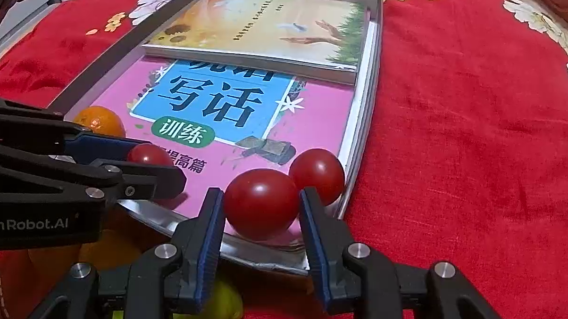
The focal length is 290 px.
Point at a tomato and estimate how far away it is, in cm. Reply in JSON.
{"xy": [260, 202], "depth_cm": 11.1}
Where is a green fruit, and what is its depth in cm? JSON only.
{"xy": [221, 315], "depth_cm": 10.1}
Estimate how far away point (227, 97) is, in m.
0.216
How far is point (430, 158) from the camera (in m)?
0.156
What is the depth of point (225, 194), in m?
0.120
